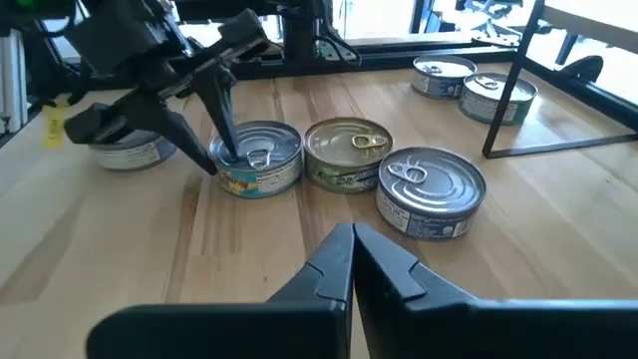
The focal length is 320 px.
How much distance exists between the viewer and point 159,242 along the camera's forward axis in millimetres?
254

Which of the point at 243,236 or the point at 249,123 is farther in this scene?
the point at 249,123

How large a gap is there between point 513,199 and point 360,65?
0.326m

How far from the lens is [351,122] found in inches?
13.04

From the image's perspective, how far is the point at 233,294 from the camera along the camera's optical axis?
219 mm

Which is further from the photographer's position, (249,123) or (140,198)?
(249,123)

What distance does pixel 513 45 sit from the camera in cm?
56.2

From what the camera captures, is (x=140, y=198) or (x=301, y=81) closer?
(x=140, y=198)

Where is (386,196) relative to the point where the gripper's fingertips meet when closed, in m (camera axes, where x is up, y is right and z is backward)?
(0.006, 0.037, -0.150)

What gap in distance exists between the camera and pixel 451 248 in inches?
9.86

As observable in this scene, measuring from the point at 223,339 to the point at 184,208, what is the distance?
10.67 inches

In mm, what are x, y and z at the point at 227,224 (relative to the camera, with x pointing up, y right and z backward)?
(-36, -81, -268)

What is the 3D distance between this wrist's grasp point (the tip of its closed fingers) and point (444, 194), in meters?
0.164

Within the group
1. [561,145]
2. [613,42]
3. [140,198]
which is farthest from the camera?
[561,145]

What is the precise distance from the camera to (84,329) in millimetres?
200

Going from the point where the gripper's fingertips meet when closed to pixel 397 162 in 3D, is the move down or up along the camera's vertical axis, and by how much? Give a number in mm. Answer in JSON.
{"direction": "up", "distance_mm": 35}

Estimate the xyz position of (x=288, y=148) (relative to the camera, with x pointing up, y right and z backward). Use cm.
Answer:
(3.0, -3.5, -30.4)

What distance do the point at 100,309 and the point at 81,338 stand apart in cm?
1.9

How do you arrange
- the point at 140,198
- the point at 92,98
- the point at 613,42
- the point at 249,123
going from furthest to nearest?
the point at 92,98 > the point at 249,123 > the point at 140,198 > the point at 613,42

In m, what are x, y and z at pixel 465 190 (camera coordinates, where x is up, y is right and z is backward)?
(-0.008, 0.109, -0.255)

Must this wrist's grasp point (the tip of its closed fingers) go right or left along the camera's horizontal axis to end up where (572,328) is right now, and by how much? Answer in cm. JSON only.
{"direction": "right", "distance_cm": 1.7}

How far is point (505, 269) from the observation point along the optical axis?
0.235 meters

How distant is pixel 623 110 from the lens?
15.60 inches

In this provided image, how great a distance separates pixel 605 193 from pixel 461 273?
0.184 meters

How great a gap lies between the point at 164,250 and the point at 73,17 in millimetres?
185

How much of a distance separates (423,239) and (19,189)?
0.367 metres

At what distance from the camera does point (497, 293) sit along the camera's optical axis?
220mm
